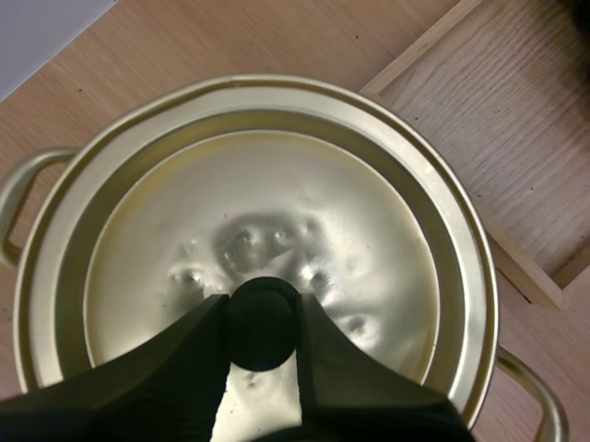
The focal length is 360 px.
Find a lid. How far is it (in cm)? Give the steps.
Location: (241, 179)
Edge pixels: (36, 223), (490, 259)
Size in pixels = √((490 − 36)² + (259 − 223)²) = 455 px
Real size ≈ 16.1 cm
Distance from the camera = focal length × real size ÷ size in pixels = 360 × 16.1 ÷ 455 = 12.7 cm
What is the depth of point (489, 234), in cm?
19.0
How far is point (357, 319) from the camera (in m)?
0.14
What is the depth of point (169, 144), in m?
0.13
